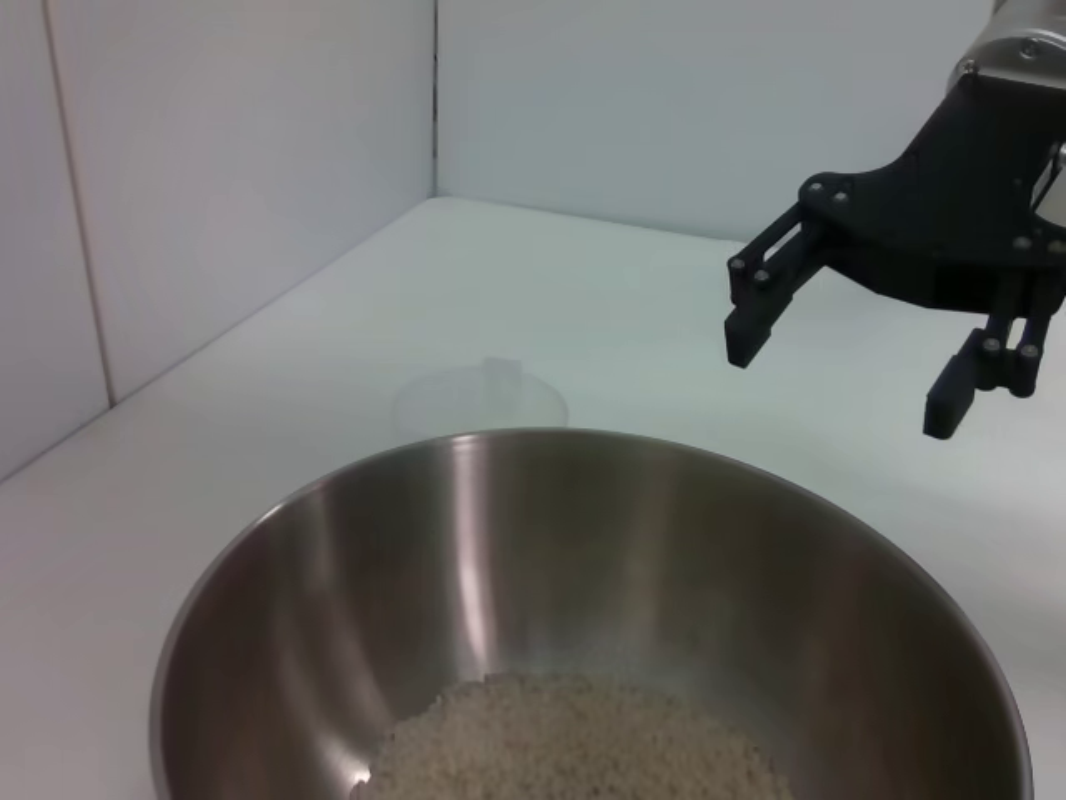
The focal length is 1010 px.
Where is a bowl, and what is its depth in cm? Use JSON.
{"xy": [550, 569], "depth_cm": 38.1}
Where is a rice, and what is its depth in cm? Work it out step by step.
Location: (583, 740)
Edges: (388, 737), (745, 737)
Size in pixels = 745 - 388 = 357 px
Actual size ≈ 12.3 cm
Distance = focal length * actual size / size in pixels = 1010 * 12.3 / 357 = 34.8 cm
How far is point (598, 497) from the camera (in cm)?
37.7
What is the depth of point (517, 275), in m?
0.72
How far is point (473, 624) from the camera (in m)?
0.37
